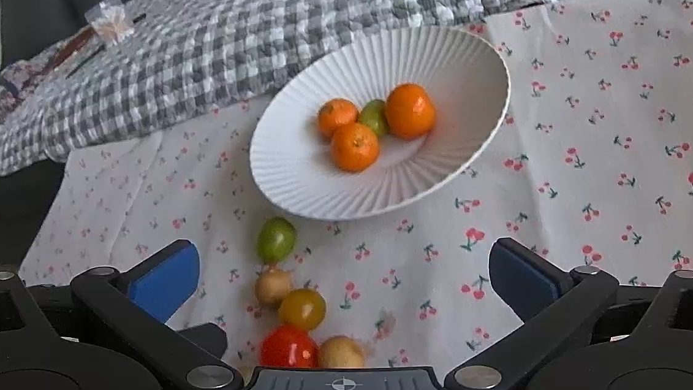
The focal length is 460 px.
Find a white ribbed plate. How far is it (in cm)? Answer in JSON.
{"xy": [461, 73], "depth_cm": 36.6}
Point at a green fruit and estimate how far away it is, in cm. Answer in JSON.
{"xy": [277, 236], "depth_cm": 32.7}
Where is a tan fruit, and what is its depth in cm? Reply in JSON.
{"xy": [339, 352], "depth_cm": 23.6}
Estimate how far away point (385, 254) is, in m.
0.300
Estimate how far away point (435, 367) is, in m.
0.227
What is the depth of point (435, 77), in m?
0.386
